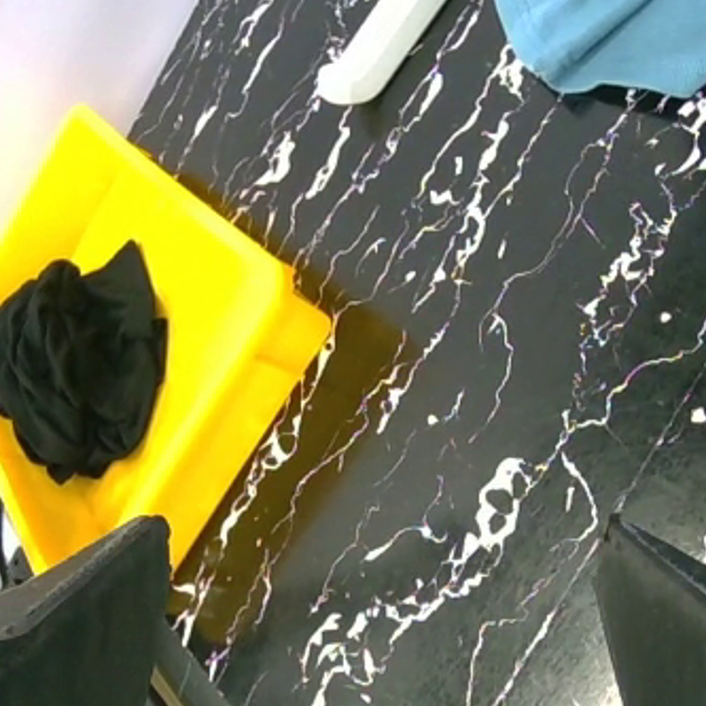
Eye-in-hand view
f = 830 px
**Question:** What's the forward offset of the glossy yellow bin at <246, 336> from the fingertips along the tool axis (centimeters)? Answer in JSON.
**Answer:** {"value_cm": 24.2}

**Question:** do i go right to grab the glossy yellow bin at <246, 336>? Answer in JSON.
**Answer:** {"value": false}

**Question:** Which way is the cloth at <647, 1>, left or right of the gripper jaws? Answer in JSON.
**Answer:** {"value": "right"}

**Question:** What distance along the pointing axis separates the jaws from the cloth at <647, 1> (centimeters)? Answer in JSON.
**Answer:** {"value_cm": 33.8}

